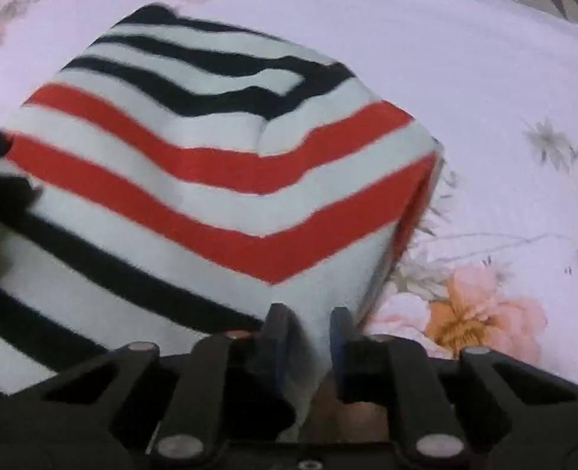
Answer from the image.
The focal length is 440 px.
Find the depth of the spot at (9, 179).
The range from the camera to the spot at (9, 179) is 16.9 centimetres.
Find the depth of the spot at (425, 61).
The range from the camera to the spot at (425, 61) is 30.2 centimetres.
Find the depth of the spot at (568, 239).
The range from the camera to the spot at (568, 239) is 20.9 centimetres.
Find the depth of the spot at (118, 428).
The range from the camera to the spot at (118, 428) is 6.4 centimetres.
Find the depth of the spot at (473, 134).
The range from the camera to the spot at (473, 134) is 25.6 centimetres.
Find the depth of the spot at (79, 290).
The range from the camera to the spot at (79, 290) is 15.3 centimetres.
